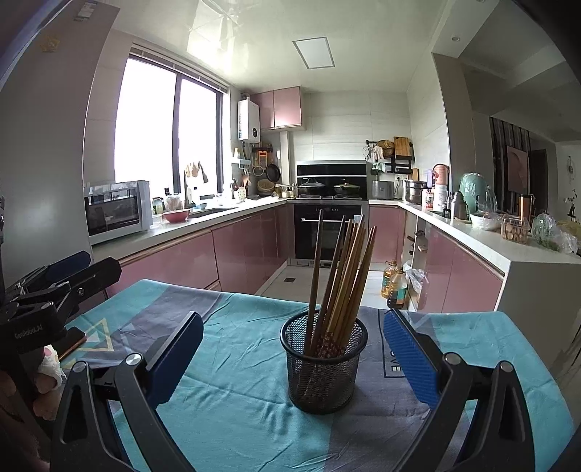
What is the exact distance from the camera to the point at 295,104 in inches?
92.48

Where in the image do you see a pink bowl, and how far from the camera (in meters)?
[176,215], 1.142 meters

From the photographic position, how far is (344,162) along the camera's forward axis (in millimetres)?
2538

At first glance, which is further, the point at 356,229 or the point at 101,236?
the point at 101,236

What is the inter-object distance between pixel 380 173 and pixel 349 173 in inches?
15.92

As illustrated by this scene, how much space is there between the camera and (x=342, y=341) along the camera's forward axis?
224mm

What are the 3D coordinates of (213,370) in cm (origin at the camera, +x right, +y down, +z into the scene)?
(-11.2, 16.9, 27.2)

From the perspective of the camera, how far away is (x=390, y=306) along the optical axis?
1.65 meters

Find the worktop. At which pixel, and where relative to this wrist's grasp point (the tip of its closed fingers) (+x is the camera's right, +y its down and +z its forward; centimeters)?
(236,410), offset (-6.7, 15.0, 7.8)

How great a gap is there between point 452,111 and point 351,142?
1524mm

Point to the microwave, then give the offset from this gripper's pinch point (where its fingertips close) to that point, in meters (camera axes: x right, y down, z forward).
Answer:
[116,211], offset (-0.774, -0.215, 0.616)

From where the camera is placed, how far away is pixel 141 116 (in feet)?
3.81

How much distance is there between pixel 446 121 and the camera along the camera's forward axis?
47.55 inches

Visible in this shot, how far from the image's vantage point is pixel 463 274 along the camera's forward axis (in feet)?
2.23

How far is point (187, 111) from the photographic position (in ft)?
5.46

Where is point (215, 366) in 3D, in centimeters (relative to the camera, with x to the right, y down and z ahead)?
(-11.2, 16.6, 28.0)

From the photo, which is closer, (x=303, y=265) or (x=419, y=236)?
(x=419, y=236)

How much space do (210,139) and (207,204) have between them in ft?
2.81

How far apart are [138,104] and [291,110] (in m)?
1.84

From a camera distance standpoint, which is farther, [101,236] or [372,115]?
[372,115]
